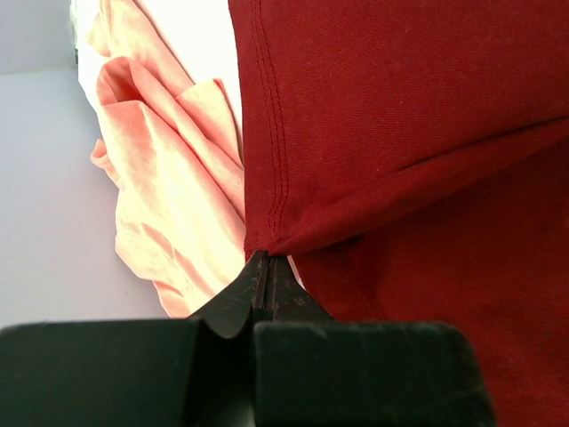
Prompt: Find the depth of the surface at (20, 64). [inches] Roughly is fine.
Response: Approx. 16 inches

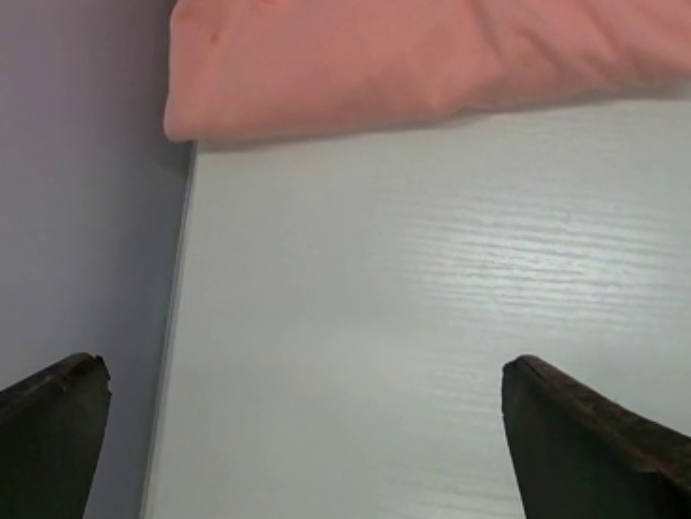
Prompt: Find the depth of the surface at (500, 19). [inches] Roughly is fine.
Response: Approx. 11 inches

